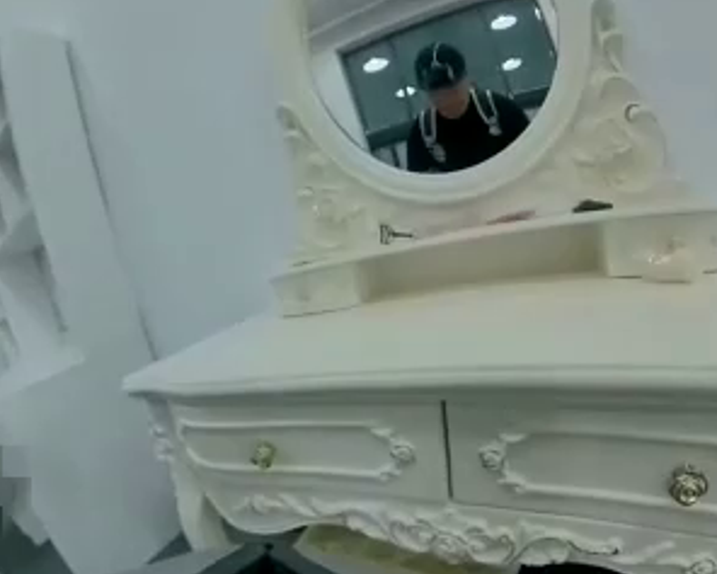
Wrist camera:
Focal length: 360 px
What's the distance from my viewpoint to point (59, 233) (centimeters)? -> ~88.4 cm
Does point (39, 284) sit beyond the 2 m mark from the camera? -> no
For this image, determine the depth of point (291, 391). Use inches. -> ~14.0 in
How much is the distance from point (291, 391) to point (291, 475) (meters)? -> ~0.119 m
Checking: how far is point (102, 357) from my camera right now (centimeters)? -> ~94.8 cm
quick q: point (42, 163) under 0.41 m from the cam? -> no
